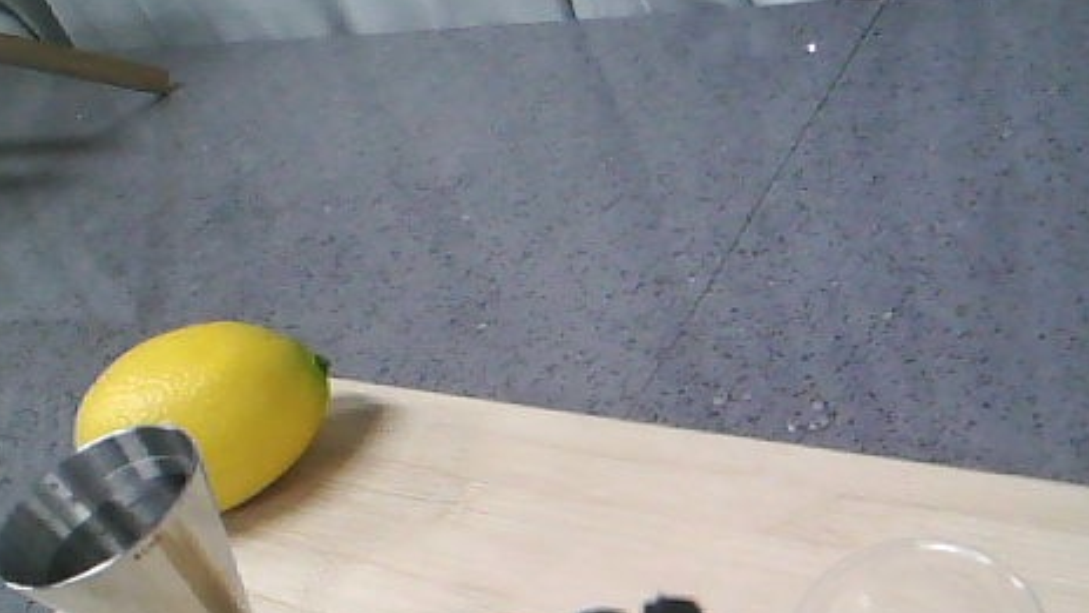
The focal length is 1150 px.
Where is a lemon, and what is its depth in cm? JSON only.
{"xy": [245, 388], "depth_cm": 38.7}
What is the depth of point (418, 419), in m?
0.428
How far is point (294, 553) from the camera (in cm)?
39.4
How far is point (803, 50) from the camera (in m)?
0.588
